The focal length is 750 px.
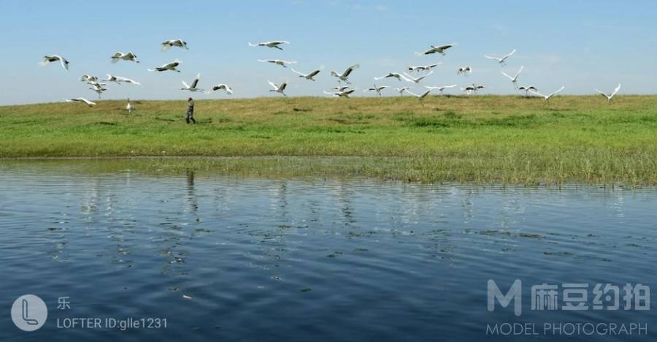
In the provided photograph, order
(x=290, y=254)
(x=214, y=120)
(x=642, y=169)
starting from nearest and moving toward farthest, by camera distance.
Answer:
(x=290, y=254) → (x=642, y=169) → (x=214, y=120)

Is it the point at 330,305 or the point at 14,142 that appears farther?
the point at 14,142

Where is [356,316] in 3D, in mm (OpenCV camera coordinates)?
(390, 2012, 10367)

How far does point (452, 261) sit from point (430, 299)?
9.04 feet

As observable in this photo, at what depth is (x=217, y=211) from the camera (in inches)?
806

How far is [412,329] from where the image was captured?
977 cm

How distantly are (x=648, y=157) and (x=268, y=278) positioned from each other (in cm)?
2279

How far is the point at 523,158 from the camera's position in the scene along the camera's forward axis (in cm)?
3250

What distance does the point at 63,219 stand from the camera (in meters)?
19.1

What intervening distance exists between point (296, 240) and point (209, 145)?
2704 centimetres

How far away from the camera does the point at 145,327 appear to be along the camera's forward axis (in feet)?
32.5

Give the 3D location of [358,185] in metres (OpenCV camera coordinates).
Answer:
(1.04, 0.53, 26.31)

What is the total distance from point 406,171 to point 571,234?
42.5ft

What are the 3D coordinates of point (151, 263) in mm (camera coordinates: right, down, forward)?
(-3247, 1694, 13695)

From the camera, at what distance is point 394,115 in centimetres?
5728

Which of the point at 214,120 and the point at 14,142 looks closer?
the point at 14,142

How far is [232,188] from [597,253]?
47.2ft

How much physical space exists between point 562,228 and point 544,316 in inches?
301

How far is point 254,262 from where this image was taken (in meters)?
13.8

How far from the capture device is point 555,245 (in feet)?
50.5

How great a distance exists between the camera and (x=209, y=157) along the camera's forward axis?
3978 cm

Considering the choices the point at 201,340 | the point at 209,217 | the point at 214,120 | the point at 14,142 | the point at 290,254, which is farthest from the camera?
the point at 214,120

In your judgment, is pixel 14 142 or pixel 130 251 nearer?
pixel 130 251
